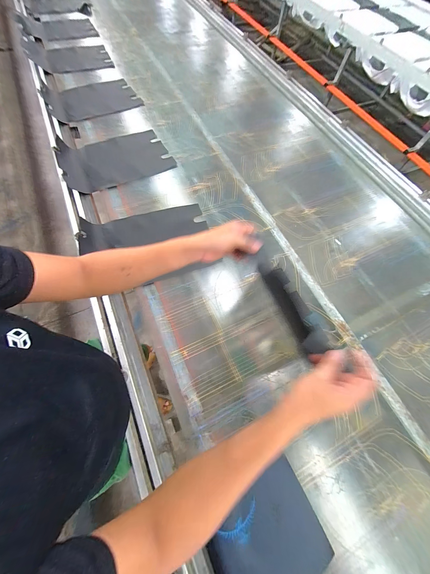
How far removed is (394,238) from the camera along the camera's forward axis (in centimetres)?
84.1

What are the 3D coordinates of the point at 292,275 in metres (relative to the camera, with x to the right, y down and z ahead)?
(0.295, -0.045, 0.780)

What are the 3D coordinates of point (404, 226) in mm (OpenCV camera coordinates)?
(798, -257, 871)

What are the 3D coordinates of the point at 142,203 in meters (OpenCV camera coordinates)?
(-0.299, -0.345, 0.851)

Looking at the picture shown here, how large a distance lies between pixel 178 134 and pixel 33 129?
1757mm

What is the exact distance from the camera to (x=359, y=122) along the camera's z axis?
2026 millimetres

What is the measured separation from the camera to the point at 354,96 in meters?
1.927

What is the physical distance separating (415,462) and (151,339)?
79.4 cm

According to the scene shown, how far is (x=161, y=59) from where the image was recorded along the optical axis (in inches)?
50.66

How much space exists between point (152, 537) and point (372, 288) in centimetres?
87.7

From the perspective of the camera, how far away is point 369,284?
759 mm

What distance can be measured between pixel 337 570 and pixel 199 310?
2.251ft

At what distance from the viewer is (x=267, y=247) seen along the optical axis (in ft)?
2.768

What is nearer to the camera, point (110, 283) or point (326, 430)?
point (110, 283)

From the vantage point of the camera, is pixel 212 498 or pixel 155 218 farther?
pixel 155 218

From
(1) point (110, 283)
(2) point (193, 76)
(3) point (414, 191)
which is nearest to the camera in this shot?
(1) point (110, 283)

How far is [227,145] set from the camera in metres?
1.044

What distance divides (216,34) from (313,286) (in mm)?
2062

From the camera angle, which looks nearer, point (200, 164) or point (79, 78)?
point (200, 164)

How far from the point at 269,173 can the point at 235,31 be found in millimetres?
1409

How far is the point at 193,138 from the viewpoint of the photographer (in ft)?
3.341

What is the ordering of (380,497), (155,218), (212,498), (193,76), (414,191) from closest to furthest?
(212,498) < (380,497) < (155,218) < (414,191) < (193,76)

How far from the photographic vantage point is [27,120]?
1851mm
